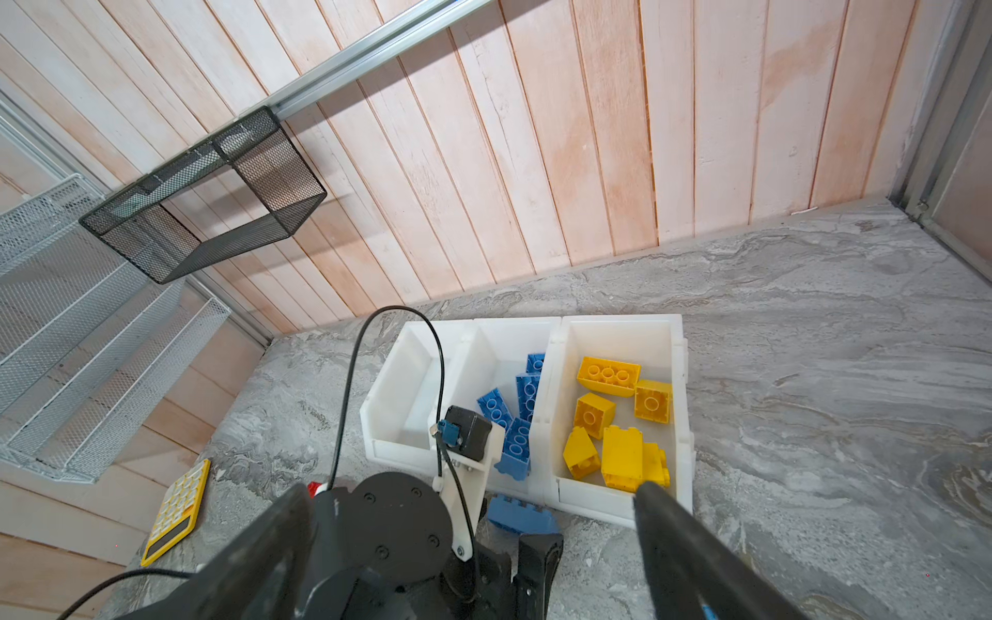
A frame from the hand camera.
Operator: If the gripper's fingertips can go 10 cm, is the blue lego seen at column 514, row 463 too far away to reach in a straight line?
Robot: yes
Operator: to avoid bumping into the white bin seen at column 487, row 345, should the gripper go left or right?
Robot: left
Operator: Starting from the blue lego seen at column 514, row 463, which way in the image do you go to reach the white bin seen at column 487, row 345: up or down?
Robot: up
